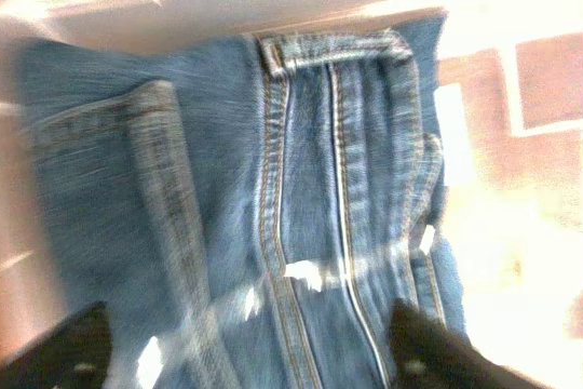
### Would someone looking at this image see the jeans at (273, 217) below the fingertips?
No.

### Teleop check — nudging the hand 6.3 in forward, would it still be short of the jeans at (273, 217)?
No.

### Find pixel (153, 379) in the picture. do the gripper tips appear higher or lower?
Higher.

